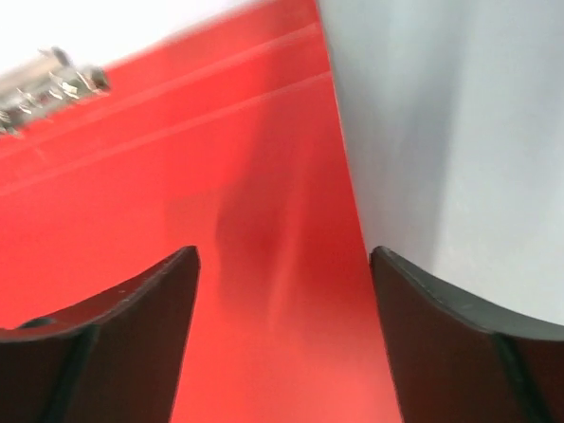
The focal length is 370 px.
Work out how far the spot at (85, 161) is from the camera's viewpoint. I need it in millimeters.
214 mm
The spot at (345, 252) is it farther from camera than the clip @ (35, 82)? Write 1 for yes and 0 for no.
0
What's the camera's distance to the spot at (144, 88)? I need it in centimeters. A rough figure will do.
20 cm
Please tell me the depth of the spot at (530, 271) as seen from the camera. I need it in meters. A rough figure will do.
0.18 m
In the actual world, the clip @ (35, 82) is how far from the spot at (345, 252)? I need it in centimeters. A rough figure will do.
20 cm
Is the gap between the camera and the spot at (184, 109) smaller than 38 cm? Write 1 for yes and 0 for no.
1
